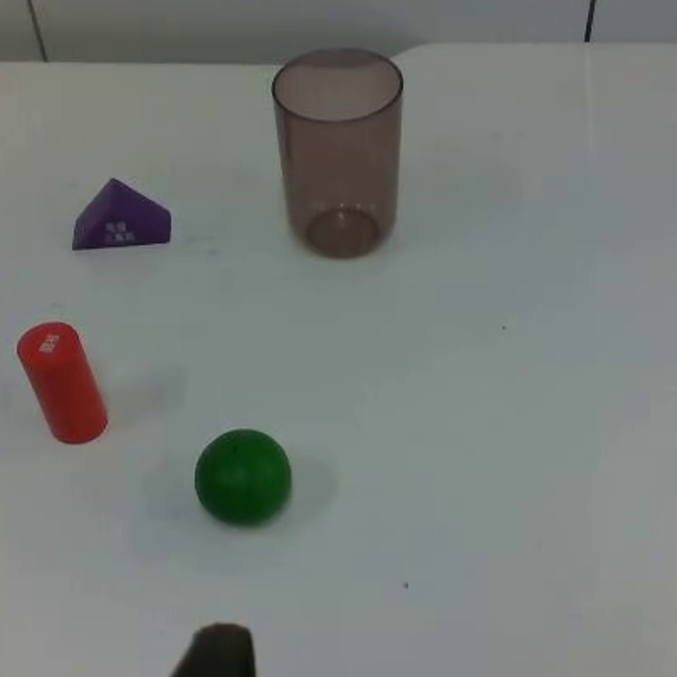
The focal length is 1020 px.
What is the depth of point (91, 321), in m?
0.570
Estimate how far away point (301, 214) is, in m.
0.574
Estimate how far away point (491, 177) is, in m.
0.636
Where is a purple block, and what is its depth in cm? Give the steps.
Location: (120, 215)
Endpoints: (79, 215), (166, 209)
Size in the image = √((166 − 79)² + (215 − 209)²) = 87 px
True size ≈ 5.2 cm
Depth = focal length × true size ÷ size in the image = 1020 × 5.2 ÷ 87 = 61.0 cm
